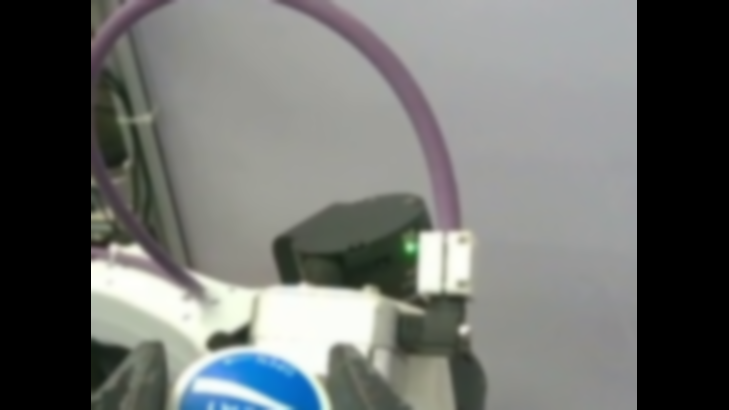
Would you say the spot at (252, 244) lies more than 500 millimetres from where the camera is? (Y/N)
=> Y
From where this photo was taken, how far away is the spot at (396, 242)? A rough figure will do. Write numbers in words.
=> two hundred ninety-four millimetres
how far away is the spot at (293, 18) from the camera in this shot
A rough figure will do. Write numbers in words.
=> six hundred seventy-one millimetres
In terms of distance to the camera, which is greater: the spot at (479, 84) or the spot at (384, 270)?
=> the spot at (479, 84)
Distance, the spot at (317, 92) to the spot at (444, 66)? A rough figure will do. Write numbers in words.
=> one hundred fifteen millimetres
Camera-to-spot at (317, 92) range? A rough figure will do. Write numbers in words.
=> six hundred ninety-six millimetres
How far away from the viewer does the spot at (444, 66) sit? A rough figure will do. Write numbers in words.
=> six hundred fifty-three millimetres
